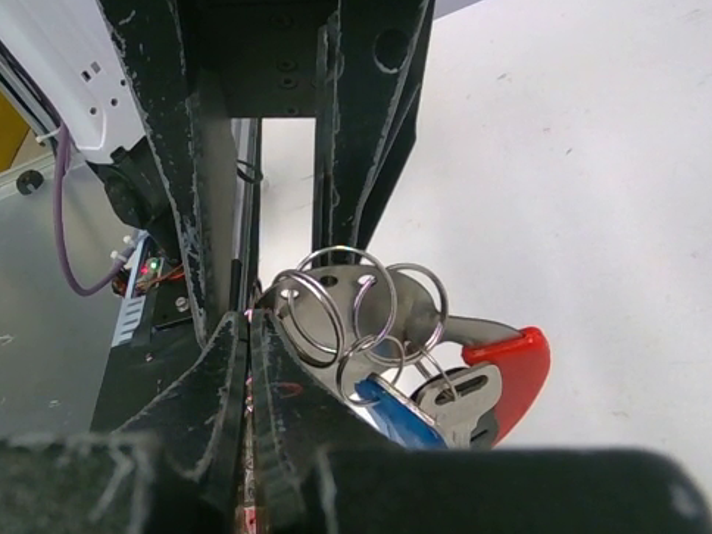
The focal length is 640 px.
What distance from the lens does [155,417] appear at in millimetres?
82

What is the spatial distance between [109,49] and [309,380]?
18.22 inches

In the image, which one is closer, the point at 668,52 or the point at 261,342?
the point at 261,342

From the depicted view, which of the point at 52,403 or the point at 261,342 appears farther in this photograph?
the point at 52,403

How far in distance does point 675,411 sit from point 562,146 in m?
0.24

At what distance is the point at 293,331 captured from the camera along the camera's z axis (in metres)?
0.16

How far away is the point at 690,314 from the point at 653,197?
0.10 metres

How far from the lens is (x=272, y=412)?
0.283ft

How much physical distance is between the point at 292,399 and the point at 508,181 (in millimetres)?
466

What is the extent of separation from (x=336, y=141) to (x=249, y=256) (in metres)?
0.44

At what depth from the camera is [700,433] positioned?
36.2 cm

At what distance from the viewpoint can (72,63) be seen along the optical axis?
455 mm

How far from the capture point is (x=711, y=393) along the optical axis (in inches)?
14.71

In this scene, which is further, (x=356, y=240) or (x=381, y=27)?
(x=356, y=240)

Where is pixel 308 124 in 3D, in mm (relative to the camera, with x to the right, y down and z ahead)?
(-54, -157, 697)

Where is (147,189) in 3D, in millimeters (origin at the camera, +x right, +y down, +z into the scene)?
(-194, -73, 570)

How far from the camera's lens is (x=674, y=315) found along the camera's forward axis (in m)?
0.41

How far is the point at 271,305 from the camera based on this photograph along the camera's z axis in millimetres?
165

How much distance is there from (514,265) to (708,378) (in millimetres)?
138

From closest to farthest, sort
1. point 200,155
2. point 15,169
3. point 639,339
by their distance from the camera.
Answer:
point 200,155, point 639,339, point 15,169

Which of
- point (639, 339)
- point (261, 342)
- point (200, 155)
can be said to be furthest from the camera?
point (639, 339)

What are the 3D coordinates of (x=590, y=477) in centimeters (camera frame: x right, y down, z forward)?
(1.2, 1.1, 3.5)

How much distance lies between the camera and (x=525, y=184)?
52.2cm
